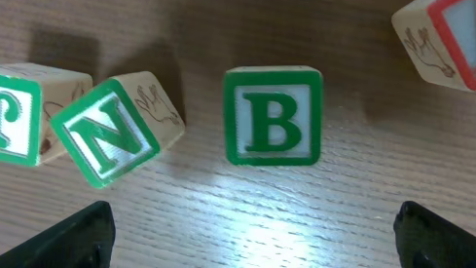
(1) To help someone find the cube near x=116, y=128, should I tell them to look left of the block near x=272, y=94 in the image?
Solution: Yes.
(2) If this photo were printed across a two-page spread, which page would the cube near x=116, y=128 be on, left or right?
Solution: Left.
